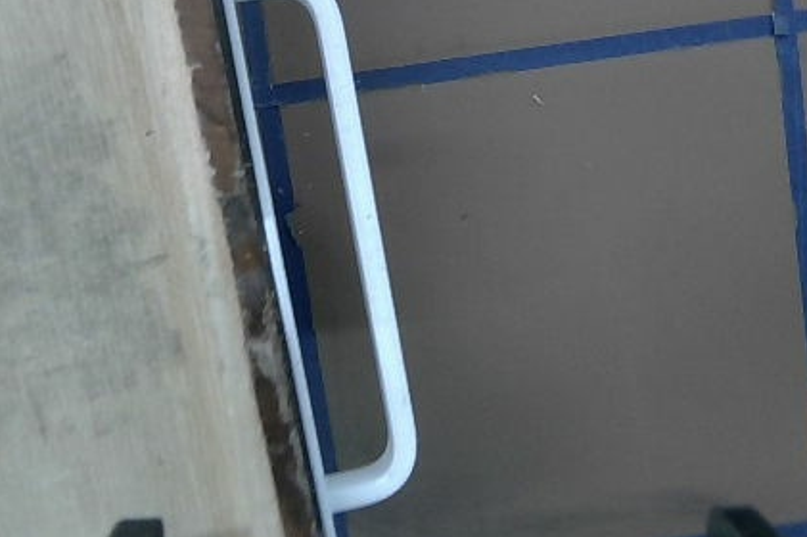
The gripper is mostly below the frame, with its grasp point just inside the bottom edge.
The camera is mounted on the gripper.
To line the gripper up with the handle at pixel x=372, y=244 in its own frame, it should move 1.0 centimeters to the left and 3.5 centimeters up.
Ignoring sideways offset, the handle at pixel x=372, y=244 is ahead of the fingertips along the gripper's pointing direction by 12.2 centimeters.
